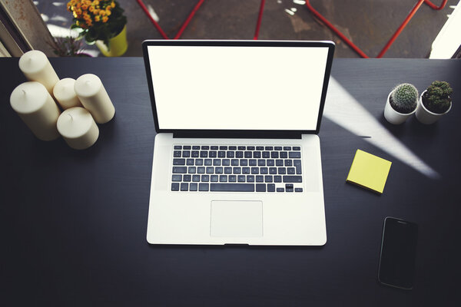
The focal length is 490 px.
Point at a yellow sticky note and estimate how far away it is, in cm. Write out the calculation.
Position in the image: (369, 171)
Edge pixels: (352, 162), (386, 179)
Span in the image = sqrt((386 - 352)^2 + (179 - 162)^2) = 38 px
Physical span ≈ 8.0 cm
Depth = focal length * physical span / span in the image = 490 * 8.0 / 38 = 103.2 cm
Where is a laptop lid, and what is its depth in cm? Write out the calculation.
Position in the image: (238, 86)
Edge pixels: (149, 86), (326, 87)
Span in the image = sqrt((326 - 149)^2 + (87 - 86)^2) = 177 px
Physical span ≈ 34.4 cm
Depth = focal length * physical span / span in the image = 490 * 34.4 / 177 = 95.2 cm
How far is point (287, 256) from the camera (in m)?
0.949
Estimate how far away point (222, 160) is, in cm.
101.1
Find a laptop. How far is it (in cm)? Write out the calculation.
Position in the image: (237, 141)
Edge pixels: (235, 242), (238, 41)
Span in the image = sqrt((238 - 235)^2 + (242 - 41)^2) = 201 px
Physical span ≈ 40.4 cm
Depth = focal length * physical span / span in the image = 490 * 40.4 / 201 = 98.5 cm
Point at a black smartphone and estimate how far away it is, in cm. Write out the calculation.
Position in the image: (398, 253)
Edge pixels: (397, 287), (399, 219)
Span in the image = sqrt((399 - 397)^2 + (287 - 219)^2) = 68 px
Physical span ≈ 13.2 cm
Depth = focal length * physical span / span in the image = 490 * 13.2 / 68 = 95.1 cm
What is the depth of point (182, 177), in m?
0.999
